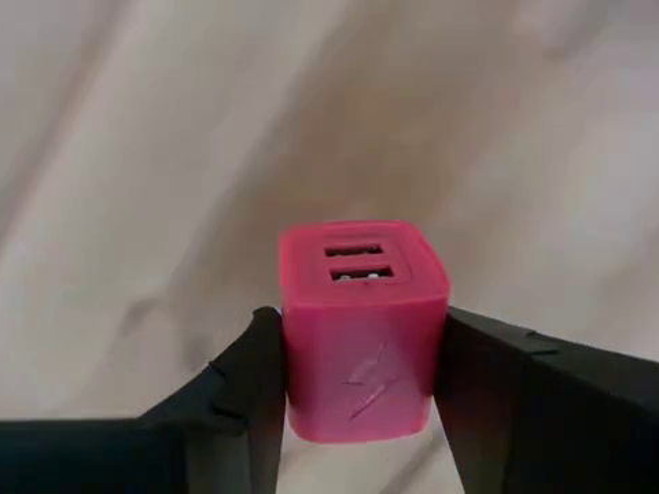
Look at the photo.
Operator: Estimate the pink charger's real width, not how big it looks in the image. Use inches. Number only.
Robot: 1.2
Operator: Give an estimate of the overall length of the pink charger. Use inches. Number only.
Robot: 1.9
